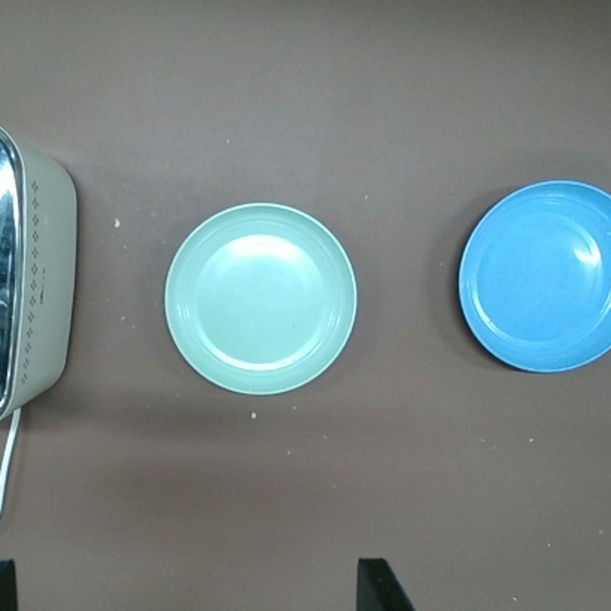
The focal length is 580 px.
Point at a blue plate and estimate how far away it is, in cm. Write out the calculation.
Position in the image: (555, 274)
Edges: (554, 181), (554, 371)
Size in pixels = 371 - 181 = 190 px
True size: about 19.9 cm
Depth = focal length * true size / size in pixels = 580 * 19.9 / 190 = 60.7 cm
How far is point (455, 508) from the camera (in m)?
0.66
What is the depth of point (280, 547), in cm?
66.7
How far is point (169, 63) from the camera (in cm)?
59.4
